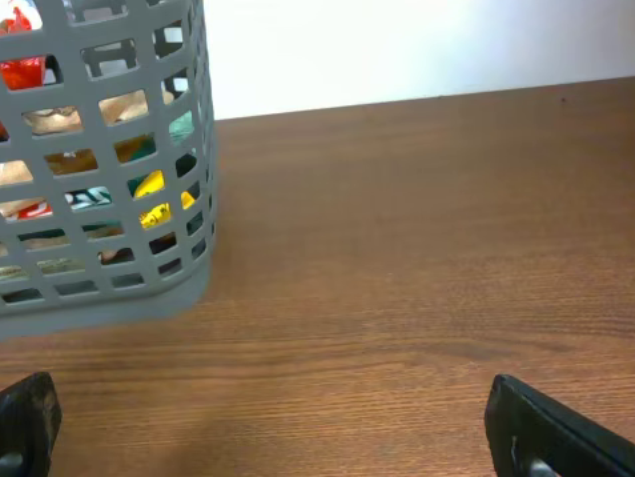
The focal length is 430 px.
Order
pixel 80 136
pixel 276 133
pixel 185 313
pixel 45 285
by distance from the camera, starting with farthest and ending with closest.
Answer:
pixel 276 133 > pixel 185 313 > pixel 45 285 > pixel 80 136

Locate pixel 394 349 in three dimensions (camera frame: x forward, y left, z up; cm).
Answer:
(29.1, -5.0, -7.3)

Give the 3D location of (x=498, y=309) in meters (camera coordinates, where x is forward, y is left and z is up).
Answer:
(0.316, -0.125, -0.050)

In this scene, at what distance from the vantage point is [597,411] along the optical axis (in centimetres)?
25.8

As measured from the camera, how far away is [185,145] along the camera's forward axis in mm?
242

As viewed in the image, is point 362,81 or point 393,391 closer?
point 393,391

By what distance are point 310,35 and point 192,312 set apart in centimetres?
39.6

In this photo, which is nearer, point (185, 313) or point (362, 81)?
point (185, 313)

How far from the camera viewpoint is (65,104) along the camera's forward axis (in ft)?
0.606

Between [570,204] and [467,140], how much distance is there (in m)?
0.142

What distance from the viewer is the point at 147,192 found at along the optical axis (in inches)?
9.37

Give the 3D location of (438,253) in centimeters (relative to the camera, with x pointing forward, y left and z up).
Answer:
(36.2, -9.7, -1.2)

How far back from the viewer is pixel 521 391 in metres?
0.087

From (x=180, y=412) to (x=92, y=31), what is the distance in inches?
8.37

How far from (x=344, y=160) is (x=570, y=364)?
11.55 inches

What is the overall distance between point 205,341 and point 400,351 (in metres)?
0.133

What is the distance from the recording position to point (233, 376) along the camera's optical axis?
276 mm

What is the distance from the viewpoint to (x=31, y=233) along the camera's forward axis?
0.787 ft

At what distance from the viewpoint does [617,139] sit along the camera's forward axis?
0.498 meters

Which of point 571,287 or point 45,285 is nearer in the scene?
point 45,285

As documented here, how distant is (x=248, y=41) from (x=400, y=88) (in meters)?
0.216

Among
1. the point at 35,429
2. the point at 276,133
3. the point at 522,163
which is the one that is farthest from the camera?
the point at 276,133

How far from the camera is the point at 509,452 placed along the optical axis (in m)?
0.090
